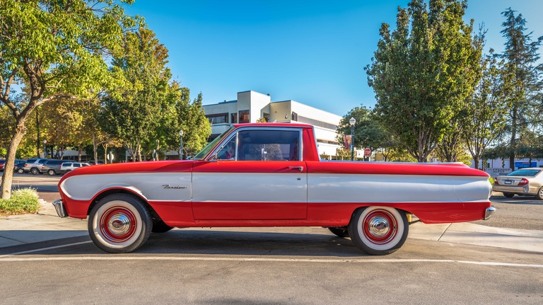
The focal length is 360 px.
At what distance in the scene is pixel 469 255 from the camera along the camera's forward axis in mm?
5472

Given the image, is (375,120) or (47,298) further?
(375,120)

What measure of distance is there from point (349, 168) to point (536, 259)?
310cm

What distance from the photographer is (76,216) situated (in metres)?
5.15

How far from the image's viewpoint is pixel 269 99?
61.6 metres

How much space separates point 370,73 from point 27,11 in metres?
19.0

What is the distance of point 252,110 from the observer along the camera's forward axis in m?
57.7

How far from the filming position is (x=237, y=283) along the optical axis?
3915mm

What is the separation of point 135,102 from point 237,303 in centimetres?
2892

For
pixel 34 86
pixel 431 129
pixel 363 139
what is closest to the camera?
pixel 34 86

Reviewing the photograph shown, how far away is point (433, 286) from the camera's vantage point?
390 centimetres

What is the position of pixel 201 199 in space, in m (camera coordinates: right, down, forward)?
(-0.95, 0.65, 4.98)

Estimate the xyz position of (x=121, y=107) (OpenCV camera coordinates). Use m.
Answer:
(-12.33, -3.67, 29.93)

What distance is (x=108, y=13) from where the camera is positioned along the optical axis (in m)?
10.1

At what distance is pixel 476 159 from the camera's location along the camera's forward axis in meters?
22.4

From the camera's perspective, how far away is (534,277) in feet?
14.1

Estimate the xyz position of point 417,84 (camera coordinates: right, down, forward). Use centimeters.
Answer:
(735, -342, 1829)

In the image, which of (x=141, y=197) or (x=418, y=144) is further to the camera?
(x=418, y=144)

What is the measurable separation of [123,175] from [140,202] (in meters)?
0.45

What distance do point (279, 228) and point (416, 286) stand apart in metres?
4.01

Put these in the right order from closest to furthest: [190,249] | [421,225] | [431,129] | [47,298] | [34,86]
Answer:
[47,298]
[190,249]
[421,225]
[34,86]
[431,129]

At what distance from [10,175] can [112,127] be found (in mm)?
21232
